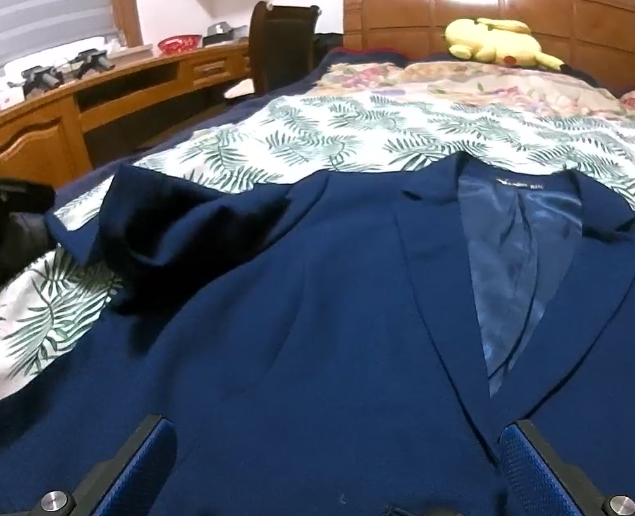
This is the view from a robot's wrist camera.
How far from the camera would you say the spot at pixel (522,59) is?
The camera is 119.0 cm from the spot at pixel (522,59).
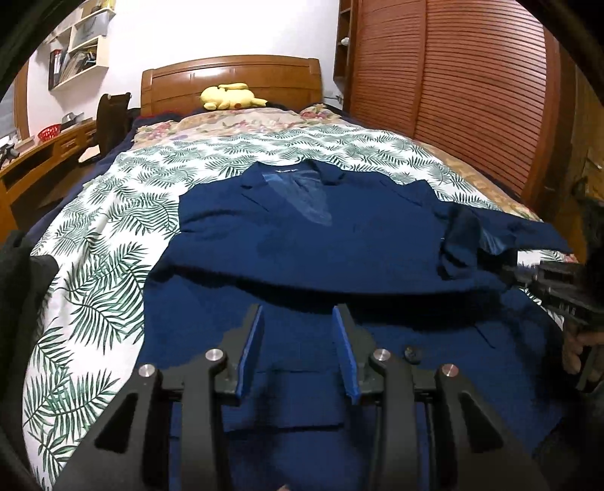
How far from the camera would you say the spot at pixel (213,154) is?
The camera is 62.2 cm from the spot at pixel (213,154).
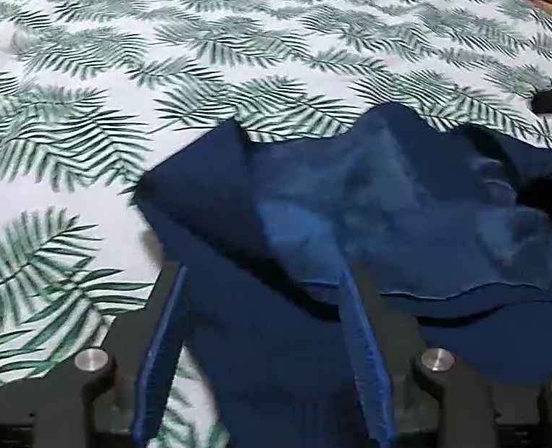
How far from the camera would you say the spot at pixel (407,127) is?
The camera is 32.6 cm from the spot at pixel (407,127).
